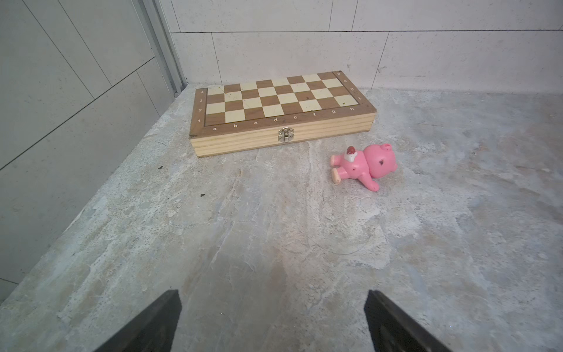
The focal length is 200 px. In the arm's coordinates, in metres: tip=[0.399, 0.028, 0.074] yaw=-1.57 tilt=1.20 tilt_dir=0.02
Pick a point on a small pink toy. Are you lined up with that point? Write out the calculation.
Small pink toy: at (370, 164)
Where the gripper would land if it went straight down: (274, 328)
Error right in the picture ≈ 0.103 m
Error up in the picture ≈ 0.126 m
Picture right, in the arm's axes = (cos(yaw), sin(yaw)) = (cos(-1.57), sin(-1.57)) = (0.001, -1.000)
Picture up, in the arm's axes = (-sin(yaw), cos(yaw)) = (1.000, 0.001)
Move = error right × picture right + error up × picture up = 0.103 × (0.001, -1.000) + 0.126 × (1.000, 0.001) = (0.126, -0.103) m
New position = tip + move = (0.399, 0.028) + (0.126, -0.103) = (0.525, -0.075) m
Distance to move = √(0.126² + (-0.103)²) = 0.163 m
Lined up (within 0.02 m)? 0.163 ≥ 0.02, so no
